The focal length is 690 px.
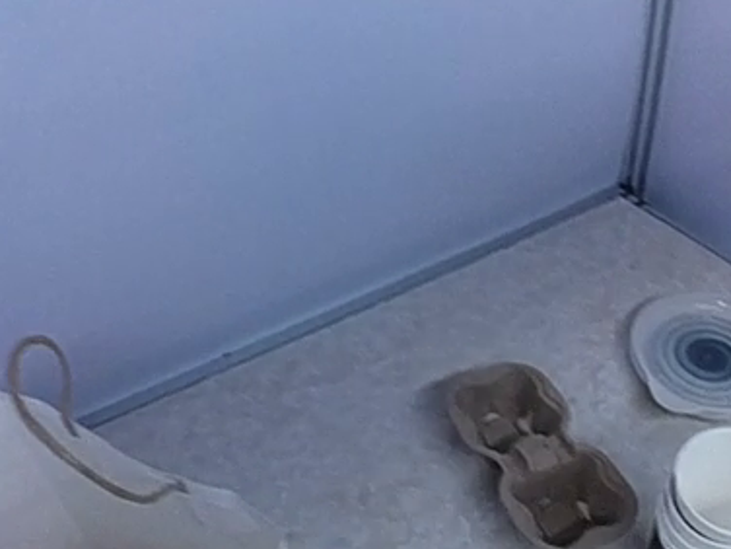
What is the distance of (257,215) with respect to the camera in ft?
2.244

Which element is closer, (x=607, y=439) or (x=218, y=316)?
(x=607, y=439)

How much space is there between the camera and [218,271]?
2.273 ft

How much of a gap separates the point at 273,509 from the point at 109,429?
0.203 meters

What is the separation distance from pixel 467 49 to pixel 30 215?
475 mm

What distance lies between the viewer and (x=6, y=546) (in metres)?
0.362

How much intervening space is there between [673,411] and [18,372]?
65.1cm

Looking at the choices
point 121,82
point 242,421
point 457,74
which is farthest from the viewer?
point 457,74

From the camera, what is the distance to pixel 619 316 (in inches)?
29.54

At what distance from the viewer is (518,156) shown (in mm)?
849

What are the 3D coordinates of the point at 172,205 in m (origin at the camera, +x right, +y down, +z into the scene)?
(-0.181, -0.063, 0.625)

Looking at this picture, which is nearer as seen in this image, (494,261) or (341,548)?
(341,548)

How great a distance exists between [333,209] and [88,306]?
275mm

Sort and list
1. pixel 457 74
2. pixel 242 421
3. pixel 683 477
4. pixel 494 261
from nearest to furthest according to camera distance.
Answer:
pixel 683 477 < pixel 242 421 < pixel 457 74 < pixel 494 261

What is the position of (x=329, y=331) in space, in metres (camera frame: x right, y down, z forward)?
(-0.040, 0.064, 0.763)

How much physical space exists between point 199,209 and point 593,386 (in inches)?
16.97

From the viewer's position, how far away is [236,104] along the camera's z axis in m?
0.606

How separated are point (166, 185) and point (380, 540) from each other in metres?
0.364

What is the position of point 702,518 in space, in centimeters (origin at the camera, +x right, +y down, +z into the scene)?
(20.7, 15.5, 37.4)

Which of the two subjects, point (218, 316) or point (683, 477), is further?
point (218, 316)

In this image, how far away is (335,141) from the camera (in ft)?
2.256

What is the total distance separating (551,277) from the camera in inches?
32.11

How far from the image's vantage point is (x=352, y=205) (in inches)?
29.31
